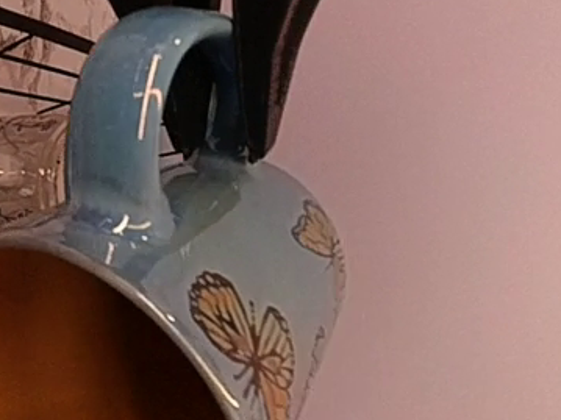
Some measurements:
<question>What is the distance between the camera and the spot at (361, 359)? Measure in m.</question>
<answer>0.575 m.</answer>
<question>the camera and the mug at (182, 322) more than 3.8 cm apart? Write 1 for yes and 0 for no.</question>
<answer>1</answer>
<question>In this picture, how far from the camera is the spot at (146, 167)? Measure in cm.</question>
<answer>9.1 cm or so.</answer>
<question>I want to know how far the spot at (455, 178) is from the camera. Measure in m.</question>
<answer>I'd estimate 0.570 m.</answer>
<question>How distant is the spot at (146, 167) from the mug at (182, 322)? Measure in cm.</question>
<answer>Around 2.7 cm, point to point.</answer>
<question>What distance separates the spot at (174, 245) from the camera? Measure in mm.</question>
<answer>96 mm, roughly.</answer>
